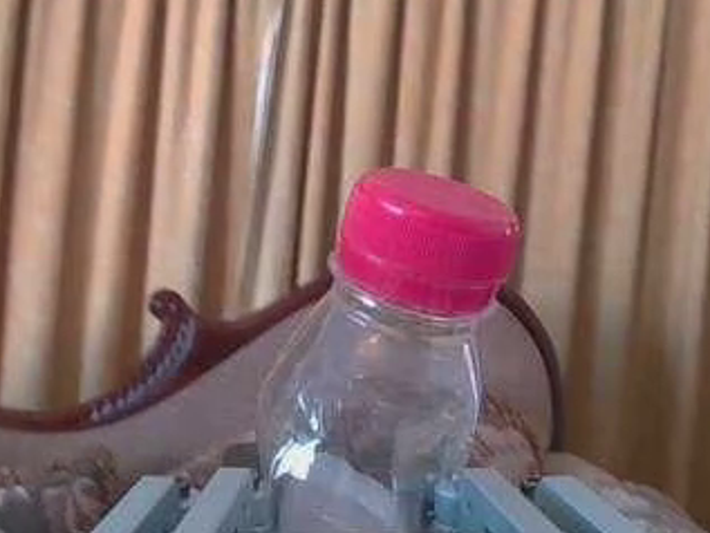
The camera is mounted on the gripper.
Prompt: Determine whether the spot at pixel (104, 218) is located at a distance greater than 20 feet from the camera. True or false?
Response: False

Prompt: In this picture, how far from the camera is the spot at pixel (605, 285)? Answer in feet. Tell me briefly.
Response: The depth is 7.9 feet.

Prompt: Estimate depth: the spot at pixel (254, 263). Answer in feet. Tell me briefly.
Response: Maybe 7.4 feet.

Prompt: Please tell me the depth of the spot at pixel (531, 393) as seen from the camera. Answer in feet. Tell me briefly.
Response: I'd estimate 5.8 feet.

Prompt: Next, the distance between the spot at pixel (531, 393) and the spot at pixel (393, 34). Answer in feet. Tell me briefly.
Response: It comes to 3.5 feet.

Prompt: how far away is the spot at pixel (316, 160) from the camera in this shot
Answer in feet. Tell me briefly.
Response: About 7.5 feet from the camera.

